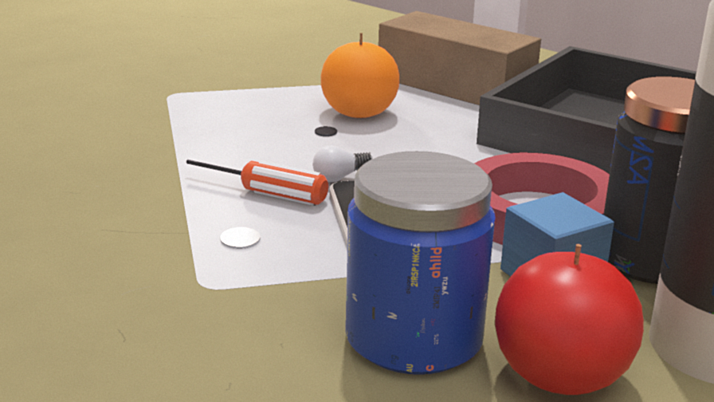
Q1. Say whether the jar at [418, 261] is located less than 900 mm from the camera that shot this.
A1. Yes

Q2. From this vantage point, how far off is the coin at [240, 238]? Use millimetres. Number only.
A2. 635

Q3. Please report the distance between the lens and pixel [589, 243]. Use millimetres. Number only.
A3. 572

Q4. Which is farther from the spot the photo was taken from, the screwdriver at [278, 181] or pixel [178, 67]?
A4. pixel [178, 67]

Q5. How far is pixel [536, 215] from me, looking through this camera? Use millimetres. Number only.
A5. 578

Q6. Which lies at a shorter distance from the camera: pixel [640, 246] or pixel [528, 306]?
A6. pixel [528, 306]

Q7. How far away from the viewer does pixel [552, 112] sit? Use millimetres. Number only.
A7. 747

Q8. Camera distance of pixel [337, 221]? Use millimetres. Number only.
A8. 664

